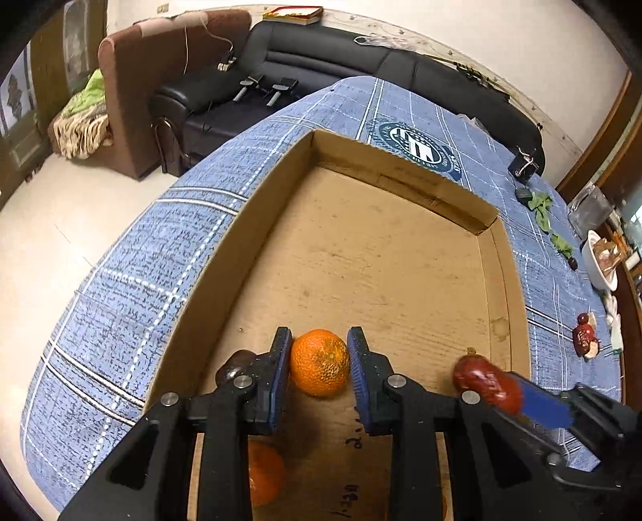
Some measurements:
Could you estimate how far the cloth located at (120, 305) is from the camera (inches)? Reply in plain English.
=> The distance from the camera to the cloth located at (120, 305) is 4.3 inches.
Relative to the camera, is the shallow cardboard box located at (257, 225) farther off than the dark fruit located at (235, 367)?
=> Yes.
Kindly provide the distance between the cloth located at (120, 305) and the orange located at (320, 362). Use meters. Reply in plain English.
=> The actual distance between the cloth located at (120, 305) and the orange located at (320, 362) is close to 0.120 meters.
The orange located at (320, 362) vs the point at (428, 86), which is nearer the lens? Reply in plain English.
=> Checking the orange located at (320, 362) against the point at (428, 86), the one with less depth is the orange located at (320, 362).
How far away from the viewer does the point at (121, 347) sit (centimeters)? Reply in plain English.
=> The point at (121, 347) lies at roughly 9.9 centimeters from the camera.
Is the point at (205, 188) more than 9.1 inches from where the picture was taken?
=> No.
